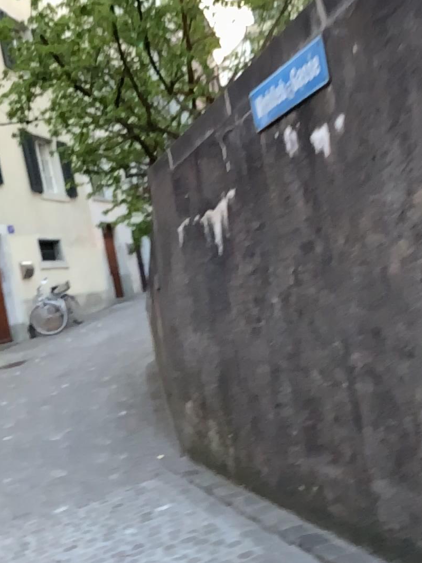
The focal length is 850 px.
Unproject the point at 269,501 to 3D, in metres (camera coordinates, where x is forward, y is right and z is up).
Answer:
(4.68, 0.32, -1.17)

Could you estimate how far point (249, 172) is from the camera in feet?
14.9

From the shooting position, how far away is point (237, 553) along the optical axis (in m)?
4.07

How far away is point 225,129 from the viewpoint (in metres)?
4.68

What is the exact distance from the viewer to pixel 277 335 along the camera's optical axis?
14.2 ft

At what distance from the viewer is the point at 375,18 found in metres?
3.08

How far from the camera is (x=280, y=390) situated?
4362 millimetres

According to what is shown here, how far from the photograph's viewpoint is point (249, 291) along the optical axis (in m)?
4.64

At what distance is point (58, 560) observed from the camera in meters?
4.64

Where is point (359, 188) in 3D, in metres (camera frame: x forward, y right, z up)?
(3.38, 0.60, 0.37)

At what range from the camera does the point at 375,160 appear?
324 cm
